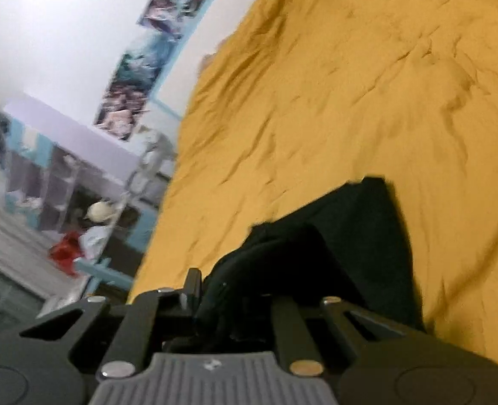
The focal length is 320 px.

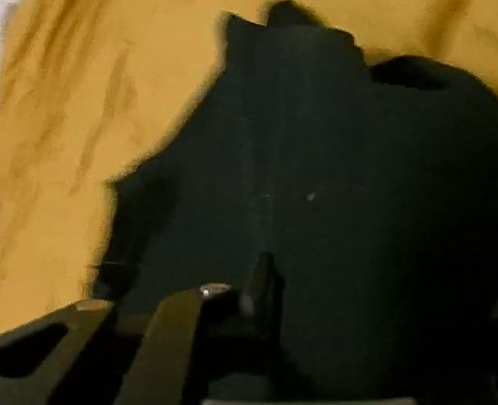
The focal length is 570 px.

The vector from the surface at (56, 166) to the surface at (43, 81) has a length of 0.38 m.
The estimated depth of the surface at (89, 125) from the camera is 1.03 m.
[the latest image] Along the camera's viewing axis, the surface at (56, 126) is 1.38 m out.
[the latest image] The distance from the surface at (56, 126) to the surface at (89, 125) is 0.40 m.
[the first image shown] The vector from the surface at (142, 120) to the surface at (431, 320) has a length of 2.27 m.
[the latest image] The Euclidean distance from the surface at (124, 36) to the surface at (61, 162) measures 0.31 m.
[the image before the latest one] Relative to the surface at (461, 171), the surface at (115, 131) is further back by 2.03 m.
